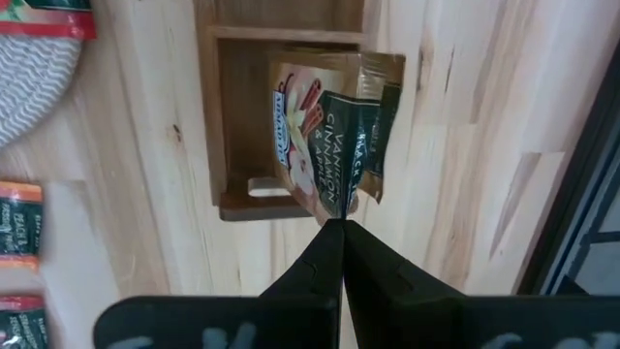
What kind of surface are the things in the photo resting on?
They are on a light wooden surface with visible grain and knots.
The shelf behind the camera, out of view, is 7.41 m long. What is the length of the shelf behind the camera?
7.41 m
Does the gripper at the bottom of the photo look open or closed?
Closed or nearly closed
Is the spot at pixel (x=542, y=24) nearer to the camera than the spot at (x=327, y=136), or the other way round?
the spot at (x=327, y=136)
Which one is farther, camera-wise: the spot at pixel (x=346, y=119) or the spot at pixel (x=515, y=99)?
the spot at pixel (x=515, y=99)
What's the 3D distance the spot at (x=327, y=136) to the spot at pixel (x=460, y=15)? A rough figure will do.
15 centimetres
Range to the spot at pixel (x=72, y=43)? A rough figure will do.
15 centimetres
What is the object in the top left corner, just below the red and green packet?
It is a pale grey, round, woven-looking mat, only partly in view.
